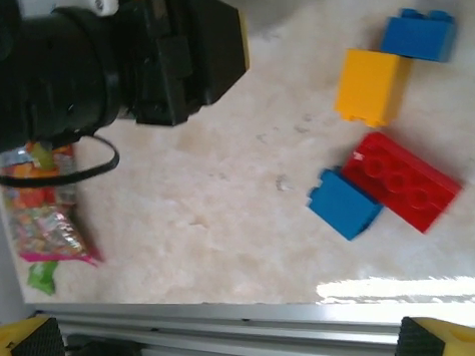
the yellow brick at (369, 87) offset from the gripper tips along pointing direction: 16.5 centimetres
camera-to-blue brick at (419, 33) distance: 21.0 centimetres
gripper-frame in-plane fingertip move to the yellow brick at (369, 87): right by 8.3 centimetres; up by 2.5 centimetres
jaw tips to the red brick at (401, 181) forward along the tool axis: 14.7 centimetres
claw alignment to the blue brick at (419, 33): right by 10.2 centimetres; up by 5.6 centimetres
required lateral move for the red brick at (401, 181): right
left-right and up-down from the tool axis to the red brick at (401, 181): right by 10.4 centimetres; down by 2.7 centimetres
